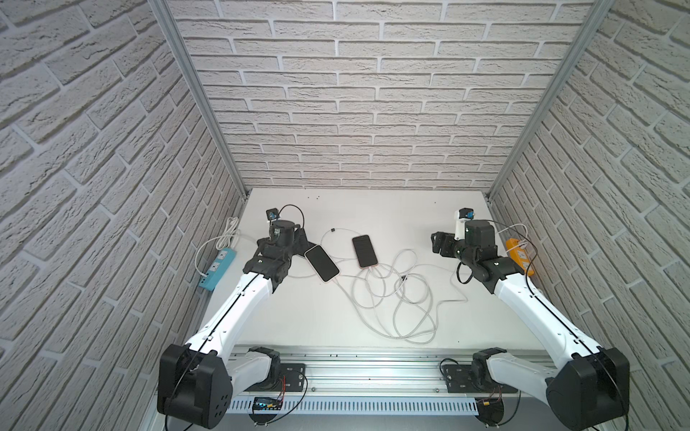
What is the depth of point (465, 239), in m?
0.652
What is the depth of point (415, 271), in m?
0.961
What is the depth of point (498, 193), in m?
1.218
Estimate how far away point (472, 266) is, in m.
0.618
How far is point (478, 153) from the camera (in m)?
1.094
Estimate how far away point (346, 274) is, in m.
0.965
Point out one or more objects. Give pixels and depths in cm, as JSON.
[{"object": "phone with salmon pink case", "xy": [366, 256], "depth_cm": 99.1}, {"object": "white cable with lilac tint", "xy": [332, 229], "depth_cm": 109.0}]
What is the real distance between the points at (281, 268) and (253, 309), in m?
0.106
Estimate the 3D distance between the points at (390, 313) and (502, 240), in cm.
59.0
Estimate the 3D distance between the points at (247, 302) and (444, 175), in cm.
98.8
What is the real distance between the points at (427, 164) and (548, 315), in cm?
78.7
